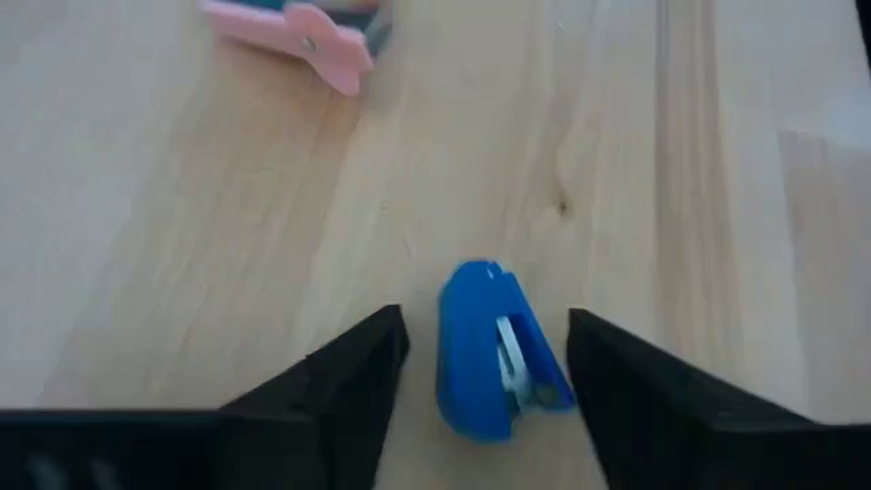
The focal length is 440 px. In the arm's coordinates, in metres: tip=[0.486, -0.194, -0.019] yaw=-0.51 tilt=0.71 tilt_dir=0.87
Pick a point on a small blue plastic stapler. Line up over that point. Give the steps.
Small blue plastic stapler: at (491, 373)
Spot straight below the gripper: (480, 326)
Offset right in the picture ≈ -0.002 m
Offset up in the picture ≈ -0.013 m
Picture right, in the arm's axes = (cos(yaw), sin(yaw)) = (cos(-0.51), sin(-0.51)) = (0.873, -0.488)
Picture up, in the arm's axes = (-sin(yaw), cos(yaw)) = (0.488, 0.873)
Move = offset right × picture right + offset up × picture up = -0.002 × (0.873, -0.488) + (-0.013) × (0.488, 0.873) = (-0.008, -0.010) m
New position = tip + move = (0.486, -0.194) + (-0.008, -0.010) = (0.478, -0.204) m
Distance to move = √((-0.008)² + (-0.010)²) = 0.013 m
Lined up already (within 0.02 m)? 0.013 < 0.02, so yes
